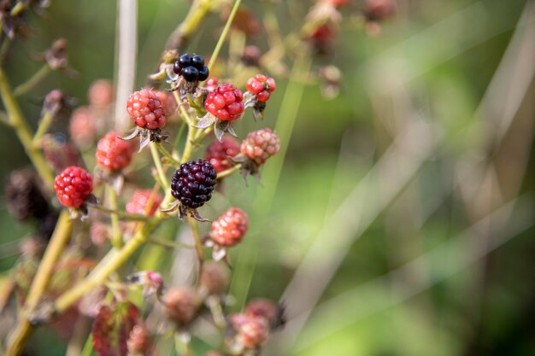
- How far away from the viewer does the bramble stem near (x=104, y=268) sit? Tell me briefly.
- The bramble stem near (x=104, y=268) sits 30.6cm from the camera.
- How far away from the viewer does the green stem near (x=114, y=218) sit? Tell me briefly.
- The green stem near (x=114, y=218) sits 29.7cm from the camera.
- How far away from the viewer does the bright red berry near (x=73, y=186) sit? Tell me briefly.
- The bright red berry near (x=73, y=186) sits 28.2cm from the camera.
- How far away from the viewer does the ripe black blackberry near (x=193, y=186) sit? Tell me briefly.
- The ripe black blackberry near (x=193, y=186) sits 25.8cm from the camera.
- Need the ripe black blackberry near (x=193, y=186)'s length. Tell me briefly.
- The overall length of the ripe black blackberry near (x=193, y=186) works out to 1.8cm.
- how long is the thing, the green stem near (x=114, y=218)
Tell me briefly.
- The longest side of the green stem near (x=114, y=218) is approximately 2.2cm.
